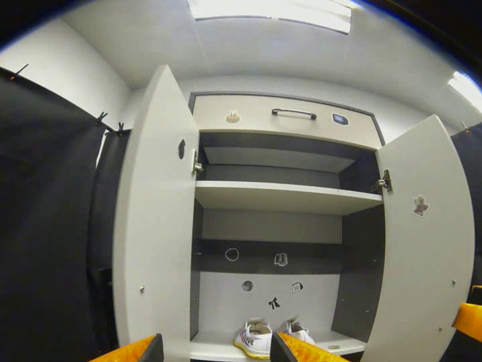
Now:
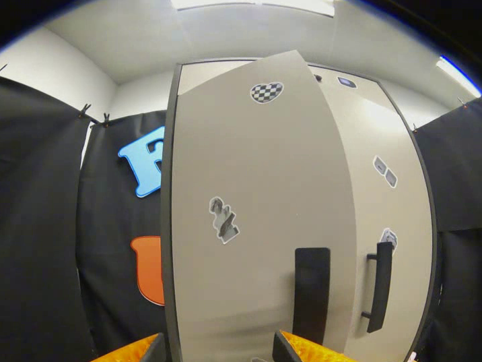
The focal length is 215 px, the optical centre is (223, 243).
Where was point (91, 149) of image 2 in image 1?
[105, 157]
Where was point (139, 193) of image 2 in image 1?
hidden
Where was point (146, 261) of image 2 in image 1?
hidden
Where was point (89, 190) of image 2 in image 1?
[101, 196]
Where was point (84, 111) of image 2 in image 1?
[100, 119]
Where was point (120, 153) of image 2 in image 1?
hidden
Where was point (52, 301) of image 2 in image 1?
[61, 295]
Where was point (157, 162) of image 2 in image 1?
hidden
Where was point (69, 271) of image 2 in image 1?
[79, 269]
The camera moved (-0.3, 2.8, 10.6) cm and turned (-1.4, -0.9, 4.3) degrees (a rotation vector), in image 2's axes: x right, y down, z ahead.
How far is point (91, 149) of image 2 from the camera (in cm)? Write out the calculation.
In image 1: (105, 157)
Lens distortion: too large to triangulate
Depth: about 74.7 cm
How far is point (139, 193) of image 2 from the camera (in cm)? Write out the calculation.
In image 1: hidden, so can't triangulate
Depth: about 77.8 cm
